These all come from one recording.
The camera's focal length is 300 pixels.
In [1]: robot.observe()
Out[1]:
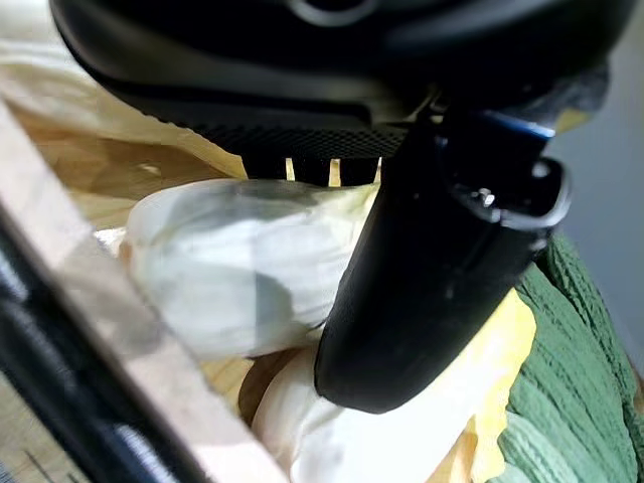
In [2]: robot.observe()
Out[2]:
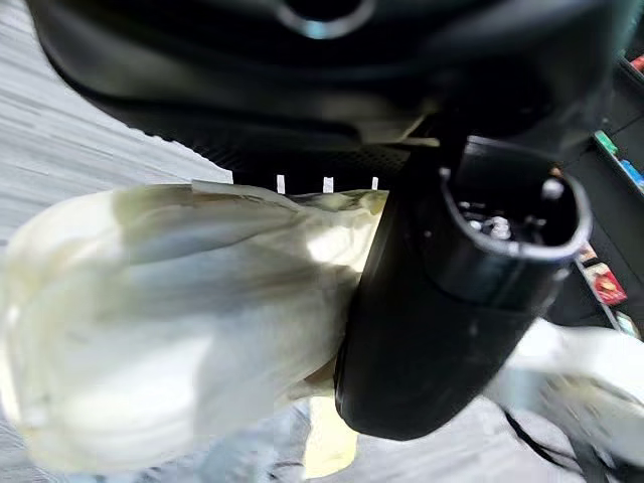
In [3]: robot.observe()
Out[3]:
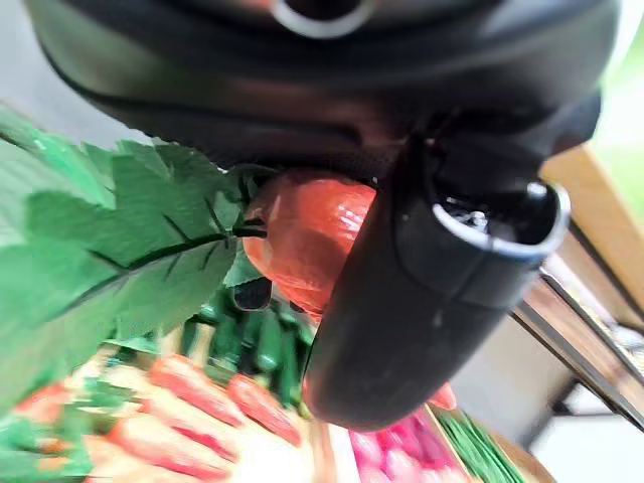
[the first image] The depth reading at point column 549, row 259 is 425 millimetres.
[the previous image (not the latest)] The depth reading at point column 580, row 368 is 206 millimetres.
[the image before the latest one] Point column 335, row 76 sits 46 millimetres from the camera.
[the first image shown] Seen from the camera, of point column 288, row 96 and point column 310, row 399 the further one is point column 310, row 399.
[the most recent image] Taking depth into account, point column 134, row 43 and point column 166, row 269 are 58 millimetres apart.
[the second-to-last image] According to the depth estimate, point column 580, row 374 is 205 millimetres from the camera.
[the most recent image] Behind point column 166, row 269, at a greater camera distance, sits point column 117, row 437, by 167 millimetres.
